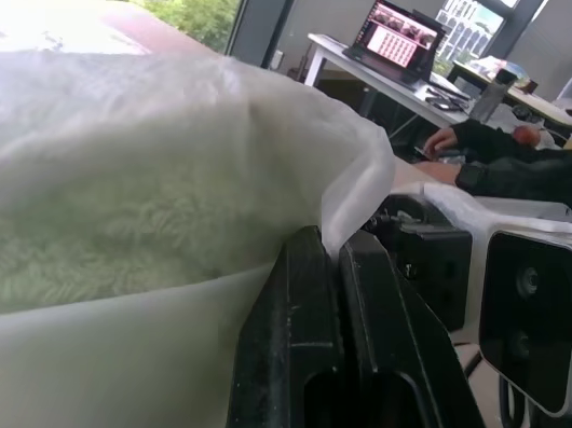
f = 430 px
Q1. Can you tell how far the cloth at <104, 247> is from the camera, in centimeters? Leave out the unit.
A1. 7.8

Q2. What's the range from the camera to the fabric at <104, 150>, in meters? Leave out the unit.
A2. 0.076

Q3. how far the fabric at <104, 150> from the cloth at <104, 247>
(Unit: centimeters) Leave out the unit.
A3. 1.8

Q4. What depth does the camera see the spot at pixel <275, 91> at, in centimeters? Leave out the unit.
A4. 9.2

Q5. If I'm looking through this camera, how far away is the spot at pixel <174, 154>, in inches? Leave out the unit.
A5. 3.2

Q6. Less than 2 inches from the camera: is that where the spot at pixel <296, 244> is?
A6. No.

